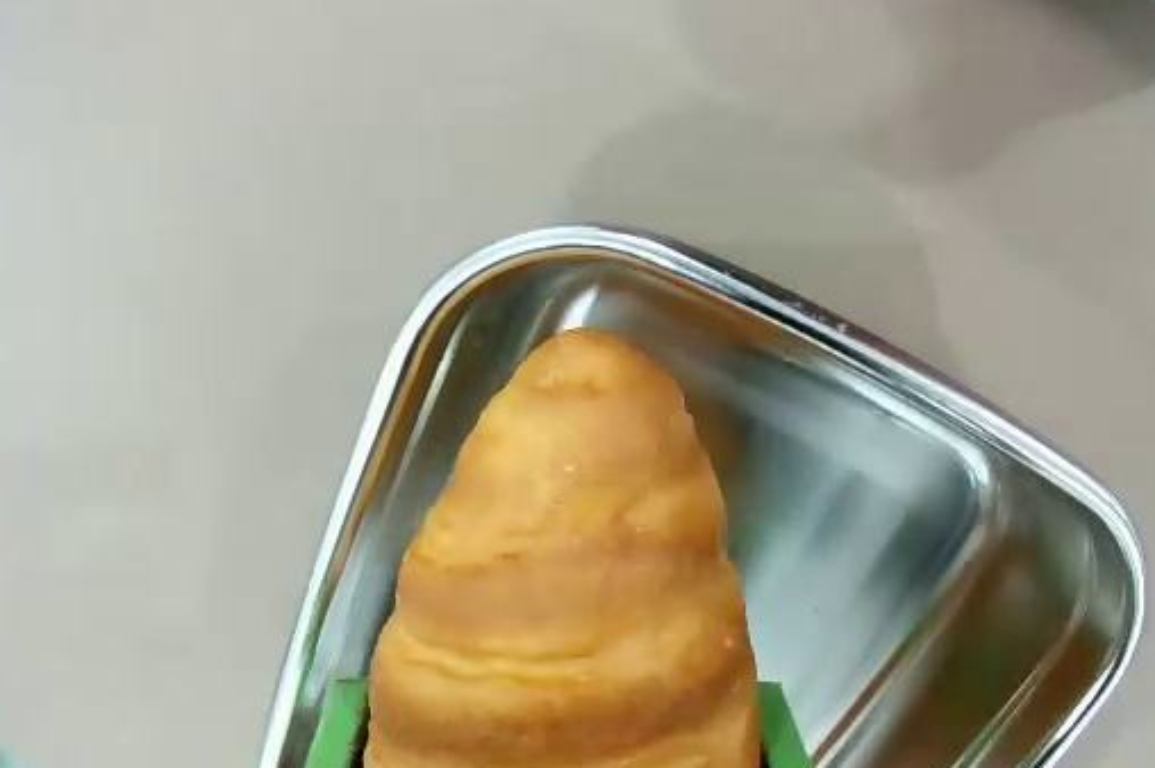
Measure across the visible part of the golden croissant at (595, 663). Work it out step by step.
Actual span ≈ 5.3 cm
Opposite edges: (376, 663), (753, 663)
Apparent span = 753 - 376 = 377 px
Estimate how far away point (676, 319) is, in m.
0.157
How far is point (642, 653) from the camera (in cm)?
10.3
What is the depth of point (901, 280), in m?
0.148
